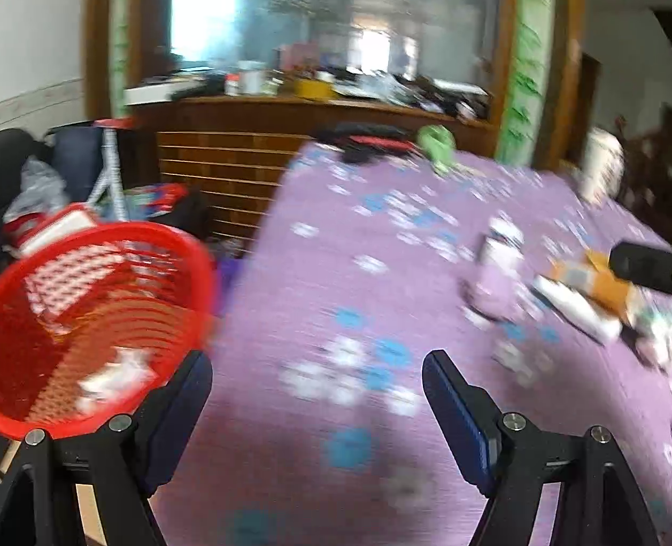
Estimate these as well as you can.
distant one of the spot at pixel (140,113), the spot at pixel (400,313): The spot at pixel (140,113)
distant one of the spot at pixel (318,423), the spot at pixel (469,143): The spot at pixel (469,143)
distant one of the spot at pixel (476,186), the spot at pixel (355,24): The spot at pixel (355,24)
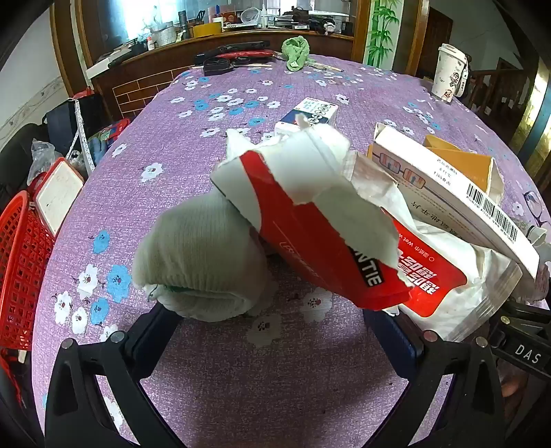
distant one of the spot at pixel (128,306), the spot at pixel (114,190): The spot at pixel (114,190)
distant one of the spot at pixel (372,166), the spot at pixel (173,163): The spot at pixel (173,163)
